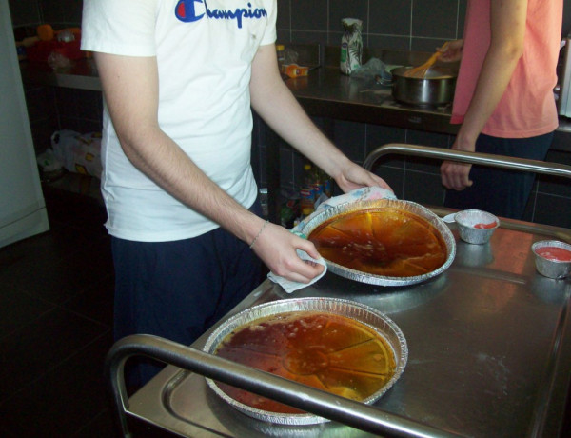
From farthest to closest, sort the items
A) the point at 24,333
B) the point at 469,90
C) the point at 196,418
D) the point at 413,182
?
1. the point at 413,182
2. the point at 24,333
3. the point at 469,90
4. the point at 196,418

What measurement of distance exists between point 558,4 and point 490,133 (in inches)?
15.8

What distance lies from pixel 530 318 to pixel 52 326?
1.89 m

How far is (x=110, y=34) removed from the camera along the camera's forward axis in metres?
1.01

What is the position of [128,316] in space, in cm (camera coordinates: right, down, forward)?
(-37, 23, 140)

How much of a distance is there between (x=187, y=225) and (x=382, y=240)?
0.43 meters

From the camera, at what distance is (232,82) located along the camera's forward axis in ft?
4.21

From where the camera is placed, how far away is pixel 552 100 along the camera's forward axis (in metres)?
1.81

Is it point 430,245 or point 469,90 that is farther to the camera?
point 469,90

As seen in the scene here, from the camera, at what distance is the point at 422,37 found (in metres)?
2.65

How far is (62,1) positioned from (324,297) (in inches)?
125

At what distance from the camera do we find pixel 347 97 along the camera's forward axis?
244cm

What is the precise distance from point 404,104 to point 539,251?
123cm

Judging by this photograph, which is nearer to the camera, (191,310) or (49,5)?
(191,310)

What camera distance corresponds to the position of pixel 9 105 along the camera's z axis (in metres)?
2.80

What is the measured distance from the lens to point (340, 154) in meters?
1.39

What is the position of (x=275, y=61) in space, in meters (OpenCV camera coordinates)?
(-0.02, -0.38, 1.45)

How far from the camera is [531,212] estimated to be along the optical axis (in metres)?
2.64

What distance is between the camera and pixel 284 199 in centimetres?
310

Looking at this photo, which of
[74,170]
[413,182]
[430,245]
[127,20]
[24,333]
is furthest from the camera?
[74,170]

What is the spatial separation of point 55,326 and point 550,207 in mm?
2130

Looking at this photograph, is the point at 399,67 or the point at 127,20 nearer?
the point at 127,20

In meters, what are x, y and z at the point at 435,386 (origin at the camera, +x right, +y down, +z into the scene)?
(0.22, 0.25, 0.88)
